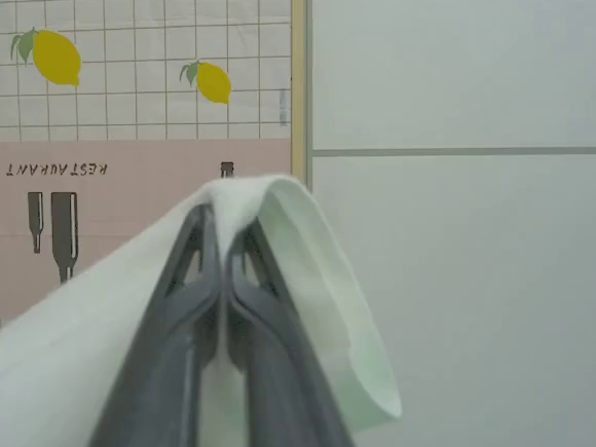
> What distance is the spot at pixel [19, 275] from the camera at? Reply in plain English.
79.2 cm from the camera.
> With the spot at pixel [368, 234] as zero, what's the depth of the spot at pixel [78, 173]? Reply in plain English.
Just about -22.6 cm.
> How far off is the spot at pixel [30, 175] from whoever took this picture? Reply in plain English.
76.5 cm.
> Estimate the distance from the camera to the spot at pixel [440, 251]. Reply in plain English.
I'd say 100.8 cm.
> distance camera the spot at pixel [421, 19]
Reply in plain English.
Maybe 93.3 cm.
